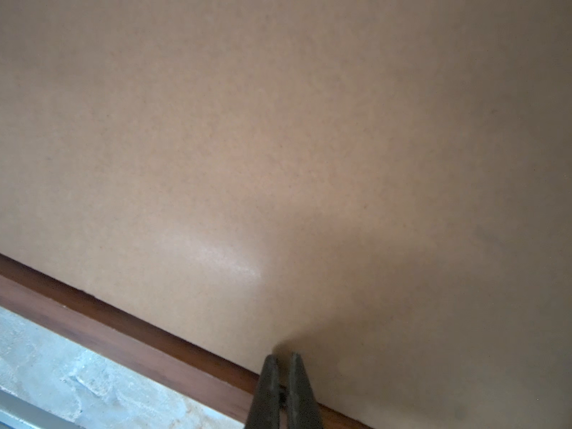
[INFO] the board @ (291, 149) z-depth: 3.2 inches
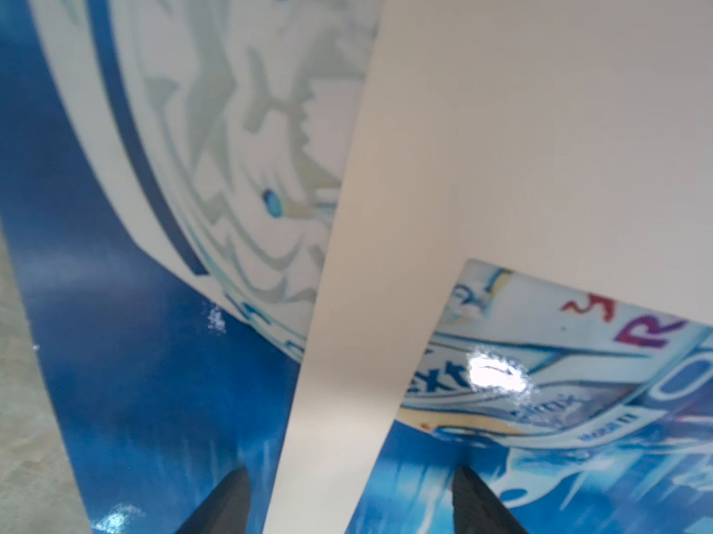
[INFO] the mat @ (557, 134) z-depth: 2.2 inches
